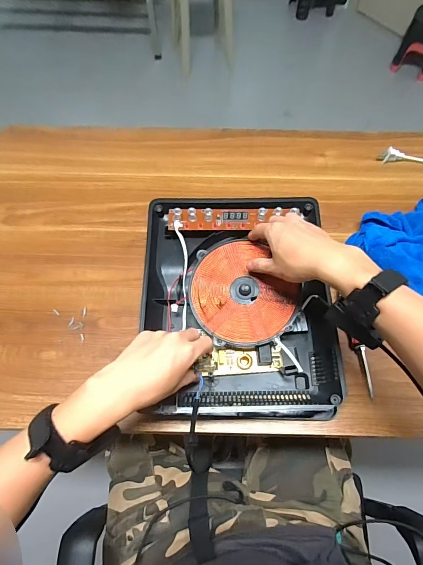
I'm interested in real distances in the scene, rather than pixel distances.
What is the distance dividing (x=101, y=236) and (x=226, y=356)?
314 millimetres

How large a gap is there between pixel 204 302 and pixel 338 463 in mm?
393

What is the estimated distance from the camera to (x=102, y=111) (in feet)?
7.634

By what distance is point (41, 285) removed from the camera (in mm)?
583

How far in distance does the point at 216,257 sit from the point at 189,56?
197.9 centimetres

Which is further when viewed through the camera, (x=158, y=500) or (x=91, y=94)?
(x=91, y=94)

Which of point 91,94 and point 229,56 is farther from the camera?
point 91,94

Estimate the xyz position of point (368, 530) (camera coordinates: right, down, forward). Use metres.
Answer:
(0.310, 0.491, 0.623)

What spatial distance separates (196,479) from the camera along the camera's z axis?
0.588 metres

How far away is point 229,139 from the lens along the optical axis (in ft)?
2.480

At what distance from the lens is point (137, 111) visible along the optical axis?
2.307m

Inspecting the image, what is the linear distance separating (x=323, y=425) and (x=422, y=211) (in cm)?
42.4

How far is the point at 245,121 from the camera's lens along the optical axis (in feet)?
7.122

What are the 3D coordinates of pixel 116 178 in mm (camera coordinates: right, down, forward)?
(-179, -191, 705)

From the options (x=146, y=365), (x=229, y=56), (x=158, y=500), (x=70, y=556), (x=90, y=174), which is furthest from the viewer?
(x=229, y=56)

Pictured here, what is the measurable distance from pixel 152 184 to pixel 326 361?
0.455 m

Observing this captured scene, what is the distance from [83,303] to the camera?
0.566m

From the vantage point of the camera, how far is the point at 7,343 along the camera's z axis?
21.13 inches

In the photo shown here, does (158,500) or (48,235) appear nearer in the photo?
(158,500)

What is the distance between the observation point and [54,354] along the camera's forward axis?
524mm

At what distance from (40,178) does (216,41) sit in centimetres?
183.8

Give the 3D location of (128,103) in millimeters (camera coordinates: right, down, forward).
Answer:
(-497, -1059, 2304)

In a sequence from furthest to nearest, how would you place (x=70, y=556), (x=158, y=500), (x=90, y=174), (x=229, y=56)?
1. (x=229, y=56)
2. (x=90, y=174)
3. (x=158, y=500)
4. (x=70, y=556)
